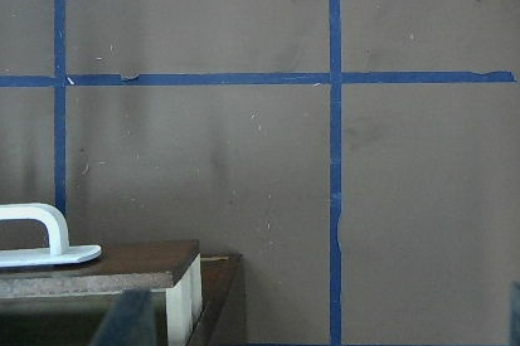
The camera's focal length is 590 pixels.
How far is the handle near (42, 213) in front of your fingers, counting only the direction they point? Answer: 23.3 centimeters ahead.
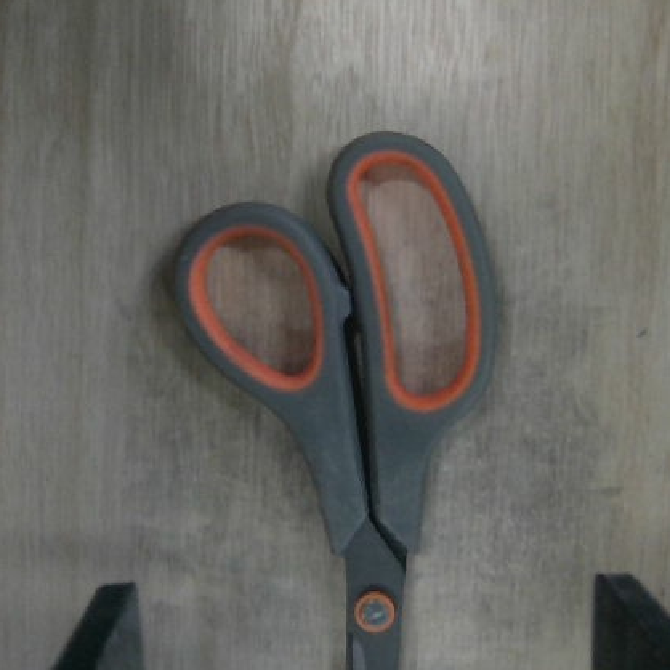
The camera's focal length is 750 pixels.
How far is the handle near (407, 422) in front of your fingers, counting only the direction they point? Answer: 2.9 centimeters ahead.
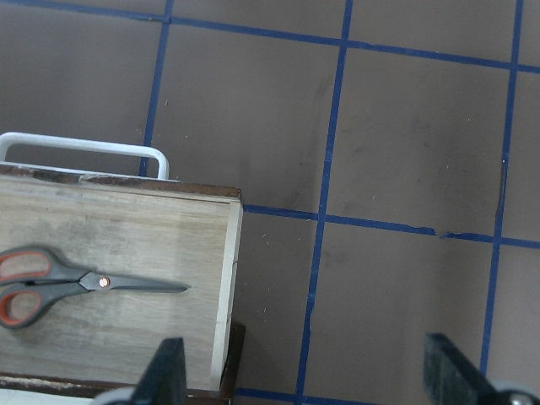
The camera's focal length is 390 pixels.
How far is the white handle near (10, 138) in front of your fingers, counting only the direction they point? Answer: 21.8 centimeters ahead.
